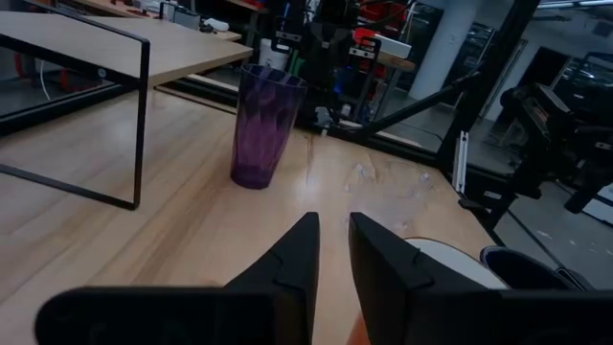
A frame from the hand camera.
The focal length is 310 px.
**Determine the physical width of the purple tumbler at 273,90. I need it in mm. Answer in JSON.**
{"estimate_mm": 72}

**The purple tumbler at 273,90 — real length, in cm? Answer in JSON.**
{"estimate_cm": 16.9}

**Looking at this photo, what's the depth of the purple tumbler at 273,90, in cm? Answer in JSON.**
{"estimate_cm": 37.2}

